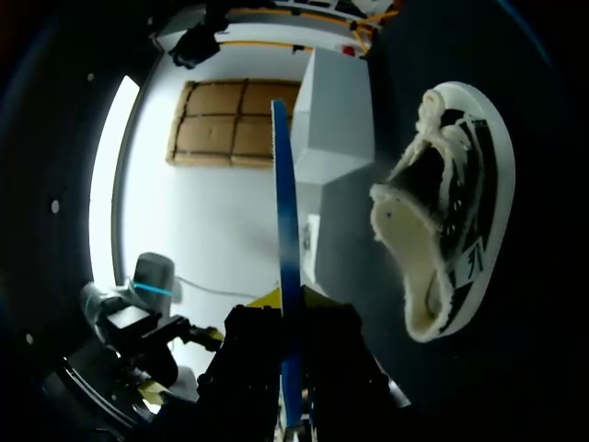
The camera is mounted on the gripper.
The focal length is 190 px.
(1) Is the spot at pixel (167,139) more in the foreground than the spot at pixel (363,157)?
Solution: no
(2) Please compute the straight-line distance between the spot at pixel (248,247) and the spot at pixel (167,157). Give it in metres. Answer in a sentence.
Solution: A straight line from the spot at pixel (248,247) to the spot at pixel (167,157) would be 1.04 metres long.
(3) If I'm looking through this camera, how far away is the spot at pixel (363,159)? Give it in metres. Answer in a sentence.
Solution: The depth of the spot at pixel (363,159) is 0.36 metres.
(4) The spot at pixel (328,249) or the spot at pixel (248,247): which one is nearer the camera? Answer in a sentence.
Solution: Of the spot at pixel (328,249) and the spot at pixel (248,247), the shallower in depth is the spot at pixel (328,249).
